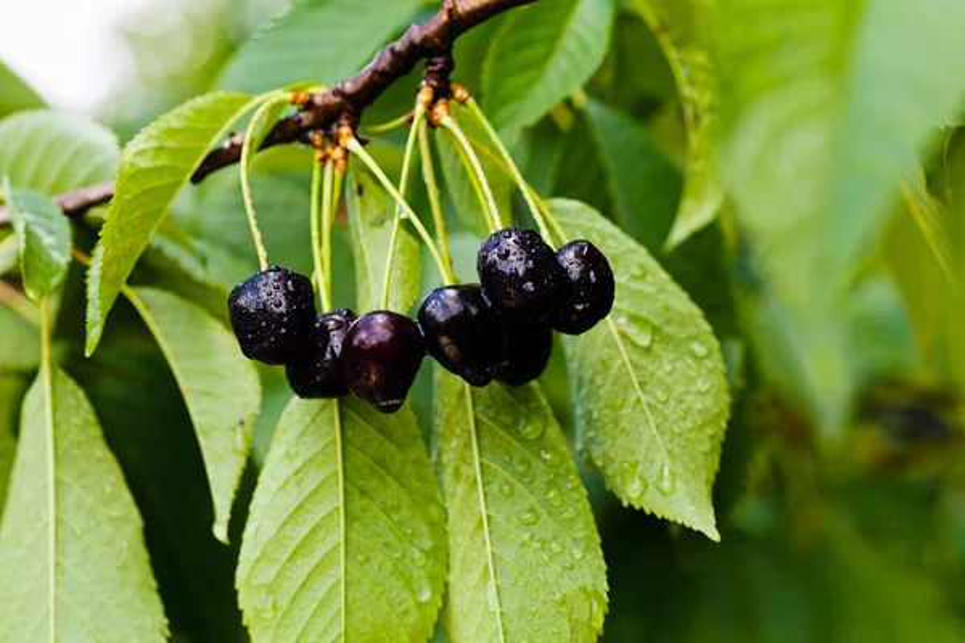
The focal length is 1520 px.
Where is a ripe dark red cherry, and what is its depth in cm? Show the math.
Position in the image: (381, 359)
Edges: (378, 409), (386, 311)
Size in the image = sqrt((386 - 378)^2 + (409 - 311)^2) = 98 px
True size: about 2.1 cm
Depth = focal length * true size / size in the image = 1520 * 2.1 / 98 = 32.6 cm
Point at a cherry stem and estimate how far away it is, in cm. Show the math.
Position in the image: (398, 209)
Edges: (383, 309), (418, 102)
Size in the image = sqrt((418 - 383)^2 + (309 - 102)^2) = 210 px
True size: about 4.9 cm
Depth = focal length * true size / size in the image = 1520 * 4.9 / 210 = 35.5 cm
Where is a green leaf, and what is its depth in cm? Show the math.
Position in the image: (648, 383)
Edges: (587, 206), (687, 524)
Size in the image = sqrt((687 - 587)^2 + (524 - 206)^2) = 333 px
True size: about 7.8 cm
Depth = focal length * true size / size in the image = 1520 * 7.8 / 333 = 35.6 cm
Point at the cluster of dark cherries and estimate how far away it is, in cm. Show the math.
Position in the image: (441, 328)
Edges: (242, 351), (611, 293)
Size in the image = sqrt((611 - 242)^2 + (351 - 293)^2) = 374 px
True size: about 8.0 cm
Depth = focal length * true size / size in the image = 1520 * 8.0 / 374 = 32.5 cm
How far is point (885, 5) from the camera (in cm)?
24.8
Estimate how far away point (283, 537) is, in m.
0.342
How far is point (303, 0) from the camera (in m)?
0.455
